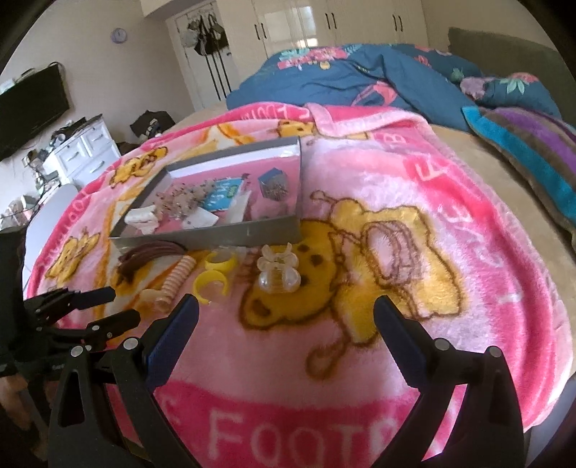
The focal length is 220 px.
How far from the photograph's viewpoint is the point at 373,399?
0.374 ft

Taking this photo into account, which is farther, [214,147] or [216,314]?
[214,147]

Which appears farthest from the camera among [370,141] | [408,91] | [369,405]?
[408,91]

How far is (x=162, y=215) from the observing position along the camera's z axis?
0.301 meters

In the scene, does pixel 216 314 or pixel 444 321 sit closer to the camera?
pixel 444 321

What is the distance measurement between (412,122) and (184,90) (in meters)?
3.429

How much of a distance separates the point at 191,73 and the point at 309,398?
377.1 cm

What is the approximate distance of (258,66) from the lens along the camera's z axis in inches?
79.09

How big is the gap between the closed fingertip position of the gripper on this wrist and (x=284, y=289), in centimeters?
5.9

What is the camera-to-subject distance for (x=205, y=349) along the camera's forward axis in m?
0.164

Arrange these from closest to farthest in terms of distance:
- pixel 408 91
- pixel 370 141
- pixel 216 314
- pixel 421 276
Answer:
pixel 421 276 → pixel 216 314 → pixel 370 141 → pixel 408 91

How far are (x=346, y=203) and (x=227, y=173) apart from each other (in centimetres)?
23.8

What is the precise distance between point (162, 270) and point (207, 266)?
0.262 ft

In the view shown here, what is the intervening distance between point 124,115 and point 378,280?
257.7cm

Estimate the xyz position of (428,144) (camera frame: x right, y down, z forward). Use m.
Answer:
(0.290, -0.188, 0.353)

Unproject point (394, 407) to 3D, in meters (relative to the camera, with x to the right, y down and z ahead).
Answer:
(0.075, 0.119, 0.105)

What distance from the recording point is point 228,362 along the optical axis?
6.04 inches

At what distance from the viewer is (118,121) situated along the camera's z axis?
59.04 inches

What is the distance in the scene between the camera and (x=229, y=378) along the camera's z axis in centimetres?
14.3

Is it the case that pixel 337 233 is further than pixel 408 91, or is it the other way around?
pixel 408 91

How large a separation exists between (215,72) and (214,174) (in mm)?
3237

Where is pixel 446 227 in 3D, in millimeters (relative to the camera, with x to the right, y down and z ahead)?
(184, -10, 205)

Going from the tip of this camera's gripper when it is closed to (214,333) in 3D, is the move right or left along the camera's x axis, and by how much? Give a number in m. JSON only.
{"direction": "left", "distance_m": 0.065}

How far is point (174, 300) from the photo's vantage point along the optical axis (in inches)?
8.22

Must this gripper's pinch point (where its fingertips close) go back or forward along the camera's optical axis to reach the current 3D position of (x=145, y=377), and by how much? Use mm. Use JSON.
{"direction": "back", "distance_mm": 75}

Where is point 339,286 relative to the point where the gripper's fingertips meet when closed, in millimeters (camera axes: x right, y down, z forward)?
(45, 6, 55)

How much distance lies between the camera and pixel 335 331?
0.156m
